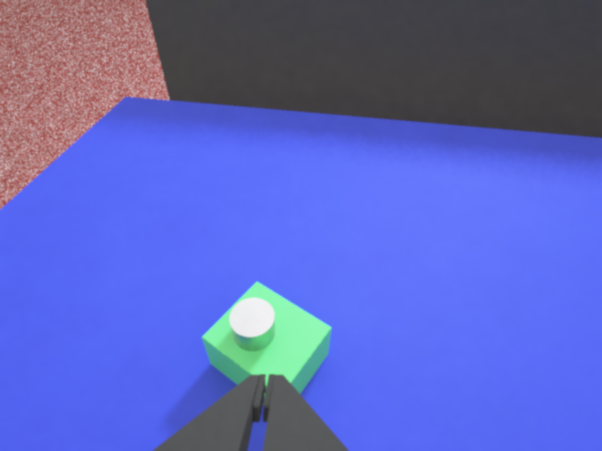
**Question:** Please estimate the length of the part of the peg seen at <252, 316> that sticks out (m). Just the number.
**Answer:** 0.018

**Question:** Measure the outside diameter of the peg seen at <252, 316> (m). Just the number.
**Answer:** 0.027

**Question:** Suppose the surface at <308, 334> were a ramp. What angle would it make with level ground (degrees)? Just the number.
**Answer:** 0

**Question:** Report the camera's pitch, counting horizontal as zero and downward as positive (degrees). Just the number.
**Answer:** 44

